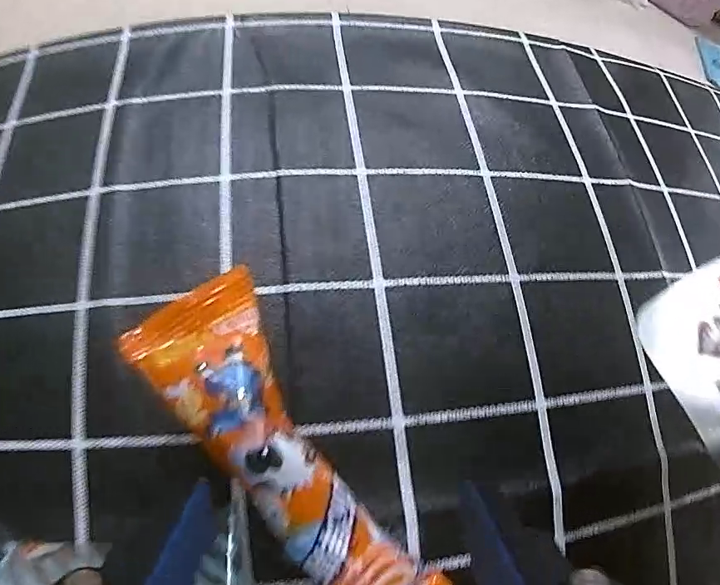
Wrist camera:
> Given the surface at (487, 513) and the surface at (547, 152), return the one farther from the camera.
The surface at (547, 152)
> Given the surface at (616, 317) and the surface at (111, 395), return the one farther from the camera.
The surface at (616, 317)
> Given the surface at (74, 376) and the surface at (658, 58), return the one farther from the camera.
The surface at (658, 58)
